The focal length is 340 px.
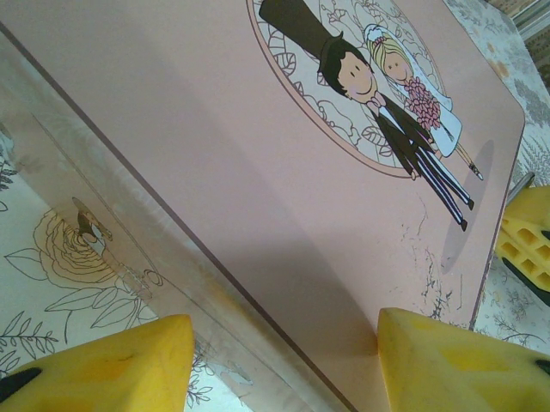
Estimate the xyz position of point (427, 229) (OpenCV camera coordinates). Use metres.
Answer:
(0.056, 0.009, 0.124)

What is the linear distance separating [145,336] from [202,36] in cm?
8.2

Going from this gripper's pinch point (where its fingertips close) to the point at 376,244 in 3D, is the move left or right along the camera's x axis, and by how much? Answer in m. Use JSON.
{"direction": "right", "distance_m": 0.030}

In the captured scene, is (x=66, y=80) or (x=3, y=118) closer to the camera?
(x=66, y=80)

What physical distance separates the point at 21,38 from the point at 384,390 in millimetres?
122

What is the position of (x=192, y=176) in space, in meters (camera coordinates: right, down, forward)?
(-0.021, -0.007, 0.081)

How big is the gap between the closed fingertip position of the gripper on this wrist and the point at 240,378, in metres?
0.046

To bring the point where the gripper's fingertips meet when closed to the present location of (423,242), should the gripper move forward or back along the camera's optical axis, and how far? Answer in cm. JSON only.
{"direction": "forward", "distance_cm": 2.6}

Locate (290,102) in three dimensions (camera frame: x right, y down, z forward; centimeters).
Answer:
(0.4, -3.3, 10.6)

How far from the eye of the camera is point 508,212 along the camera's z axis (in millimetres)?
198

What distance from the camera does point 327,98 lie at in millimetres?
117

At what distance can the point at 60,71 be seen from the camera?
73mm

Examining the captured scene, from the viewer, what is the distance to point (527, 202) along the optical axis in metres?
0.195

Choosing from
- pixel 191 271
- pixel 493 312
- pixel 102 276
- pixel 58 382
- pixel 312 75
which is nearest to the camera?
pixel 58 382

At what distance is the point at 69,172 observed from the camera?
95 millimetres

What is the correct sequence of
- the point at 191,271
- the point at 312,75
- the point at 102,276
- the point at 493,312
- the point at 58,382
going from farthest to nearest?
the point at 493,312, the point at 102,276, the point at 312,75, the point at 191,271, the point at 58,382

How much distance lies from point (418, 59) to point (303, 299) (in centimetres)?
14.1

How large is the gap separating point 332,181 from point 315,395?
6.0cm

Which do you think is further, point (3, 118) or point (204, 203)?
point (3, 118)

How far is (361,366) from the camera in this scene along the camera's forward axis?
0.089 m

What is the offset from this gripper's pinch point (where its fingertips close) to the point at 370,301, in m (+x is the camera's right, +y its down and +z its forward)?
(0.025, -0.007, 0.004)

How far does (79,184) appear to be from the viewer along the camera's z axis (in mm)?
96

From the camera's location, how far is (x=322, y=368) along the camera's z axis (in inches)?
3.25

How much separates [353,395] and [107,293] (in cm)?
10.5

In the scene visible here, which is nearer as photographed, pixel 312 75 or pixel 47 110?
pixel 47 110

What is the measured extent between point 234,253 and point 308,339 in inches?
1.12

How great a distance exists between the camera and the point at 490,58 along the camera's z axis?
1.651ft
